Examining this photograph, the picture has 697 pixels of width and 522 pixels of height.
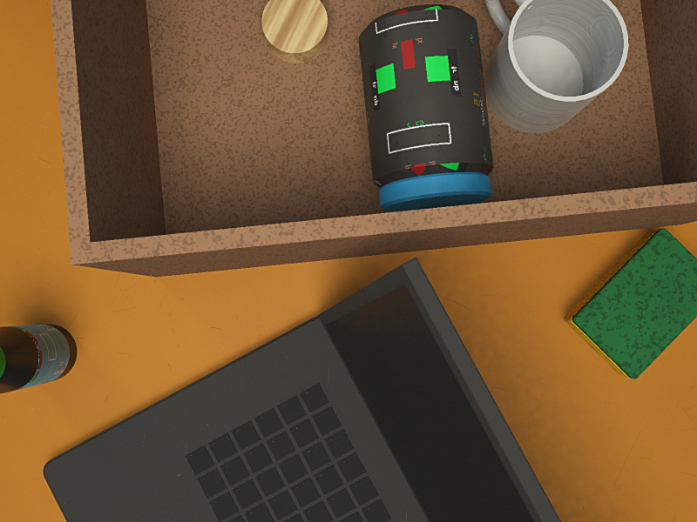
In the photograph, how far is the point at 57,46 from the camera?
1.312 ft

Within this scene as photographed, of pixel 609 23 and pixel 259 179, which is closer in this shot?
pixel 609 23

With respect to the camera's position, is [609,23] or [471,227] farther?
[609,23]

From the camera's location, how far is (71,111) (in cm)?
39.8

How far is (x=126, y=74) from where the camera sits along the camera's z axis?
49.7 cm

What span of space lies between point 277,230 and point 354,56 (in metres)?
0.229

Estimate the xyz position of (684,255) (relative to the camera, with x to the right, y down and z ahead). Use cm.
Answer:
(24.1, -0.4, 53.3)

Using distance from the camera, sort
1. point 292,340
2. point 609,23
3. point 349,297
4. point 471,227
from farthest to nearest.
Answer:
point 292,340
point 609,23
point 349,297
point 471,227

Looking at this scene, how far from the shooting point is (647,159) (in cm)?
56.3

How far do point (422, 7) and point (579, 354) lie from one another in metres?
0.277

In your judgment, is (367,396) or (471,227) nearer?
(471,227)

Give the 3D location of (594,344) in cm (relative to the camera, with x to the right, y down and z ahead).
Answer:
(17.8, 6.0, 53.7)

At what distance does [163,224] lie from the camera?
55.7 centimetres

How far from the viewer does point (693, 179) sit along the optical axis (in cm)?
51.3

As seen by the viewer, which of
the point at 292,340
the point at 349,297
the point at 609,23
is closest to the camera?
the point at 349,297

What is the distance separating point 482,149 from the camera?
0.492 metres

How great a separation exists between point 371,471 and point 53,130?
0.353 meters

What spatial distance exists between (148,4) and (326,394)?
0.327 m

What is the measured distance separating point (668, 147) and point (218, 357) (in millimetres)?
369

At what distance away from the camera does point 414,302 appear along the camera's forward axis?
13.79 inches

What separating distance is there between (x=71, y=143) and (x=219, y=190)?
0.174 meters

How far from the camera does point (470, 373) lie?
0.340 m

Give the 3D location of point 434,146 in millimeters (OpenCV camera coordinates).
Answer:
(55, -74, 479)
